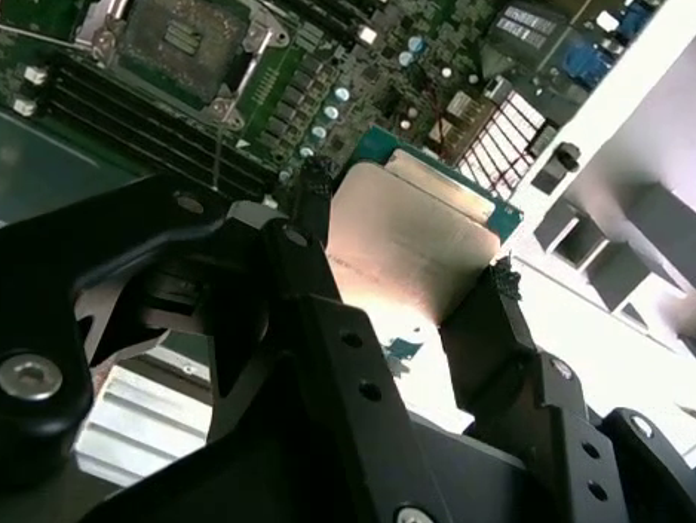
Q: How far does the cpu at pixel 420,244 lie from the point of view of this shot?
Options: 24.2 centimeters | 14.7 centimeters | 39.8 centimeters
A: 14.7 centimeters
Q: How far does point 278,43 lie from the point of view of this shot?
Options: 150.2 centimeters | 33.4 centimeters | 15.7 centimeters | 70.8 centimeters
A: 33.4 centimeters
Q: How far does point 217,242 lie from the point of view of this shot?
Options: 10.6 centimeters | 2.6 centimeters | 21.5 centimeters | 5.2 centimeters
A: 10.6 centimeters
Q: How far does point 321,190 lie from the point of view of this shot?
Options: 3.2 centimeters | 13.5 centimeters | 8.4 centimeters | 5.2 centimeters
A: 13.5 centimeters
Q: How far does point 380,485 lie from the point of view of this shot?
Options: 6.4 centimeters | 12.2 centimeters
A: 6.4 centimeters
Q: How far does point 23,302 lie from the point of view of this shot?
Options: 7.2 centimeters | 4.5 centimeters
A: 7.2 centimeters
